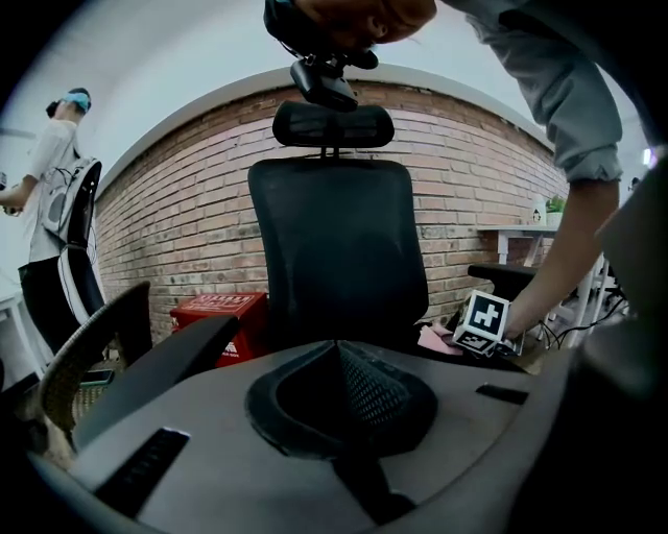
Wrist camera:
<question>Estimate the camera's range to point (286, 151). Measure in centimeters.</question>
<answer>52.4</answer>
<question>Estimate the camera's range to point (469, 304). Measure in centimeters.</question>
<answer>18.6</answer>
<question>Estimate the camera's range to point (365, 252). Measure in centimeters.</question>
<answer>40.2</answer>
